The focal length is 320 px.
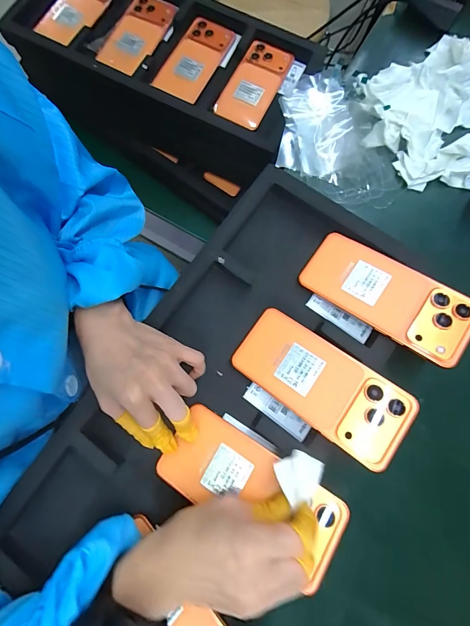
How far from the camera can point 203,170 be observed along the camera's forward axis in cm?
57.3

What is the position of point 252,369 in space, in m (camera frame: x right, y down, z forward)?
(0.016, 0.056, 0.340)

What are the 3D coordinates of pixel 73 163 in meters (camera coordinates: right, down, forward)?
(-0.159, -0.147, 0.294)

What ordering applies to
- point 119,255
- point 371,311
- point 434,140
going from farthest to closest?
point 434,140 > point 371,311 > point 119,255

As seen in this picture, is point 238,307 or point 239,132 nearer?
point 238,307

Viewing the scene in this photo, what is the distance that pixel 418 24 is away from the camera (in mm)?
452

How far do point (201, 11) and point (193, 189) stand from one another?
276 millimetres

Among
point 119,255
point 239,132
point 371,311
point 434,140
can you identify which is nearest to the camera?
point 119,255

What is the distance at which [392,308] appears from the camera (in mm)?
340

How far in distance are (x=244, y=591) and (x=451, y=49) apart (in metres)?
0.628

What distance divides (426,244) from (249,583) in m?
0.387

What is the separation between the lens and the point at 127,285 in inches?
11.73

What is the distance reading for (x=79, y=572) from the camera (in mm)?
247

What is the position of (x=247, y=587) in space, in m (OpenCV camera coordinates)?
(0.007, 0.184, 0.237)

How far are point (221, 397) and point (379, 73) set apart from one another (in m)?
0.464

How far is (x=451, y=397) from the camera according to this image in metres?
0.369

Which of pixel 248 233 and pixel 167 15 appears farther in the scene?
pixel 167 15

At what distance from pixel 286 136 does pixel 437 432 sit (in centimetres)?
37.9

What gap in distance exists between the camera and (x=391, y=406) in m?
0.313

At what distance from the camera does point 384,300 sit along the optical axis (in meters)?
0.343

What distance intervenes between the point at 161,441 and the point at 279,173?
31.3cm

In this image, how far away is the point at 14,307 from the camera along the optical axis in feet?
0.712

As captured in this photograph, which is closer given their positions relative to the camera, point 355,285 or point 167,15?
point 355,285
